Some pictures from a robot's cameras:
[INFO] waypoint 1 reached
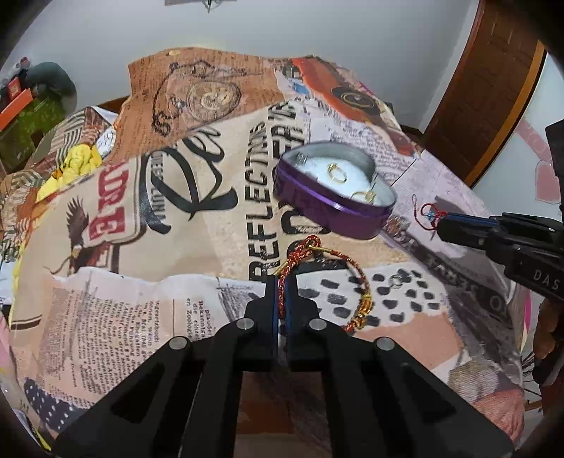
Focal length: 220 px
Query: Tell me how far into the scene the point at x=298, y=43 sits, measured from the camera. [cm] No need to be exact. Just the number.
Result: 100
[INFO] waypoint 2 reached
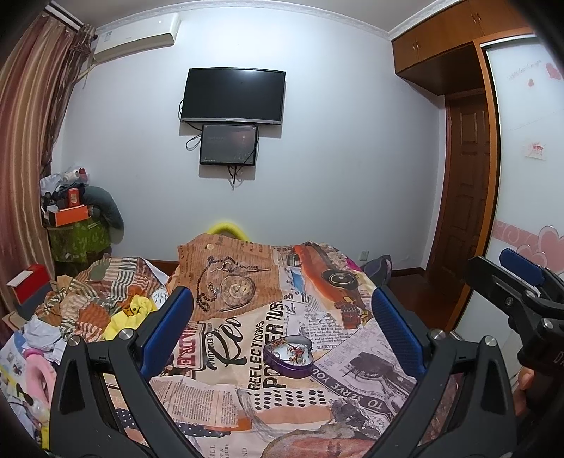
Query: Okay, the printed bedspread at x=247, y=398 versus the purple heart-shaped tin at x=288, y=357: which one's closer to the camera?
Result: printed bedspread
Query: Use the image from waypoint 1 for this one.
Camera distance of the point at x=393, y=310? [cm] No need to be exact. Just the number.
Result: 12
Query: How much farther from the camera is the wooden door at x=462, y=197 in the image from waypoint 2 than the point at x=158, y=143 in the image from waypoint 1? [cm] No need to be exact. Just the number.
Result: 115
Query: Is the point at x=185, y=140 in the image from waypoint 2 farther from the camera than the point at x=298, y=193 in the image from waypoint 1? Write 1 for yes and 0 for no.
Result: 1
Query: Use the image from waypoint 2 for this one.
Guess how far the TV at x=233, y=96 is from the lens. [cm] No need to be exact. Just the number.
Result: 131
